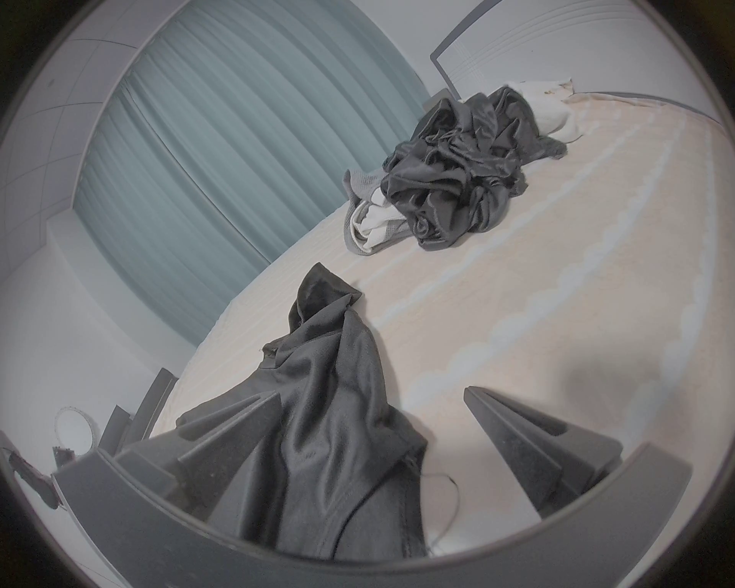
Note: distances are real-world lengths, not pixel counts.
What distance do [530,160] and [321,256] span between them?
1.476 feet

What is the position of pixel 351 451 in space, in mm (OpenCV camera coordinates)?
(-8, 89, 94)

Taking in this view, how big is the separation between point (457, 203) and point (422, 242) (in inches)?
2.11

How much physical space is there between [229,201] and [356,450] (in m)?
1.694

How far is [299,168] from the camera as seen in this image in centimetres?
116.9

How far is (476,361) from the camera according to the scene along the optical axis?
0.100 m

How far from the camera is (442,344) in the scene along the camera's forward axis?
4.76 inches

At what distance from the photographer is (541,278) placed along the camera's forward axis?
10.4cm

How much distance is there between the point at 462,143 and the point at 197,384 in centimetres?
79.3

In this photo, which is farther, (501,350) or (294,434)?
(294,434)

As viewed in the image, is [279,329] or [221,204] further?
[221,204]

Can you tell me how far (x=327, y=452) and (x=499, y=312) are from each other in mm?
139

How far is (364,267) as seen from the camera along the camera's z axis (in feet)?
0.898

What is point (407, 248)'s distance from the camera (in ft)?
0.784

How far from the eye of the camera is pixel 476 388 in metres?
0.087

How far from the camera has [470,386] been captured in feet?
0.296

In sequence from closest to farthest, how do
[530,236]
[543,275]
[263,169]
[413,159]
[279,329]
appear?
[543,275] → [530,236] → [413,159] → [279,329] → [263,169]

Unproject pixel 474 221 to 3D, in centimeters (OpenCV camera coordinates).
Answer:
(10.5, -7.2, 17.2)

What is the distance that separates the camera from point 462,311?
0.129 meters

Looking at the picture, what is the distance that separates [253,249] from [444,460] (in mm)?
1701

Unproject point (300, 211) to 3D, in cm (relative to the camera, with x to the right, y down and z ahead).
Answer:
(-48.0, -59.8, 133.2)

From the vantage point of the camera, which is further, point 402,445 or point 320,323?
point 320,323

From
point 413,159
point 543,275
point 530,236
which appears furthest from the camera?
point 413,159
